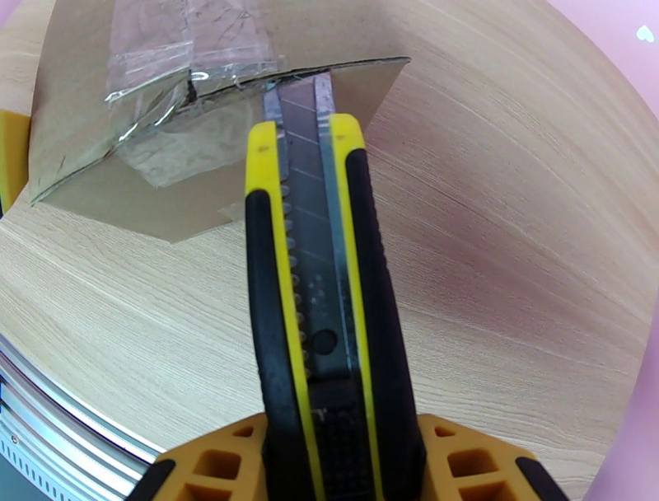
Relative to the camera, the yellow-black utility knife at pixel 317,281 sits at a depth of 74 mm.
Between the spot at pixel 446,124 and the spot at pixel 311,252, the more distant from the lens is the spot at pixel 446,124.
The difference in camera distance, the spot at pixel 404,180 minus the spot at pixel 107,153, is 188 mm.
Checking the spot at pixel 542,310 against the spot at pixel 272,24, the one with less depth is the spot at pixel 272,24.
